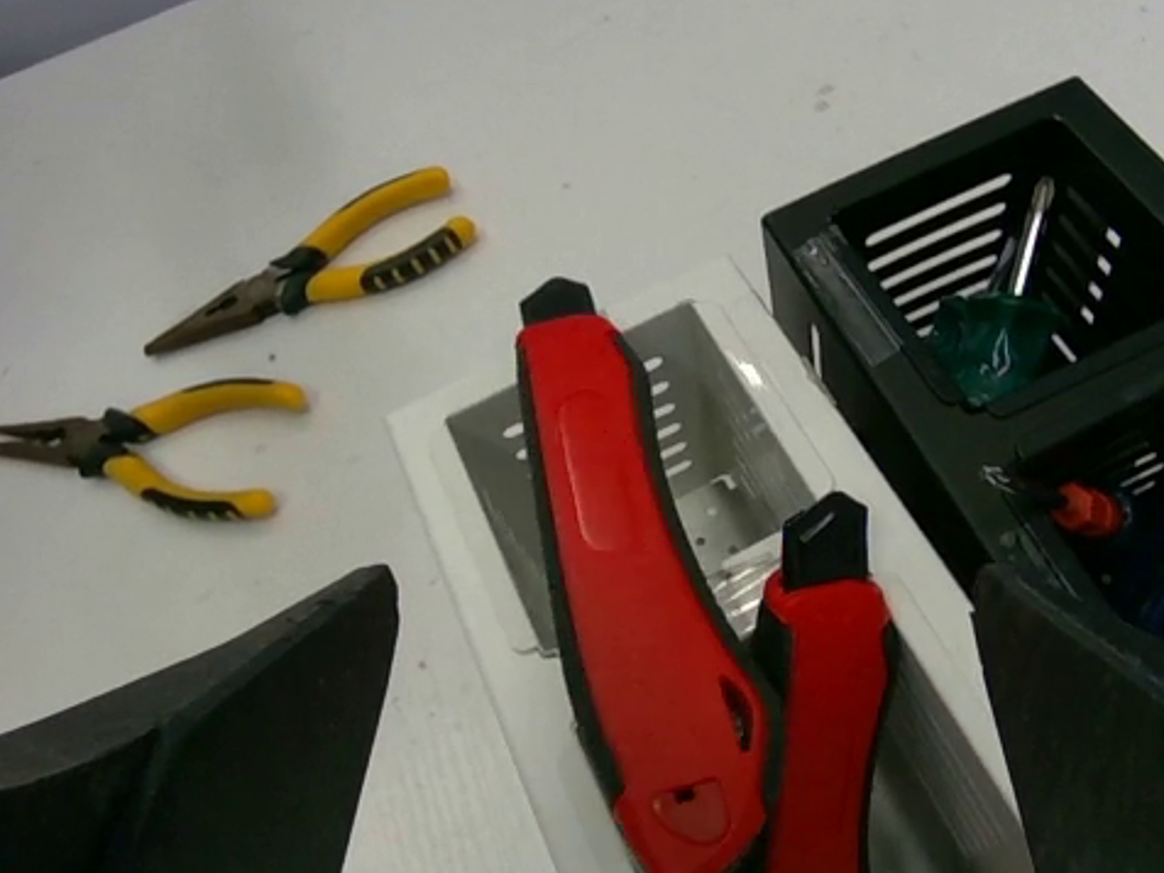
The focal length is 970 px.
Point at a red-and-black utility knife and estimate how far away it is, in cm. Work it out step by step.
Position in the image: (673, 720)
Edges: (554, 613), (694, 560)
Size in the image = sqrt((694 - 554)**2 + (613 - 560)**2) = 150 px
True size ~ 3.1 cm
Distance = focal length * true size / size in the image = 970 * 3.1 / 150 = 20.0 cm
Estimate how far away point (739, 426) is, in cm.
27.5
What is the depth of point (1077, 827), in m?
0.111
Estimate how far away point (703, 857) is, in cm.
17.9
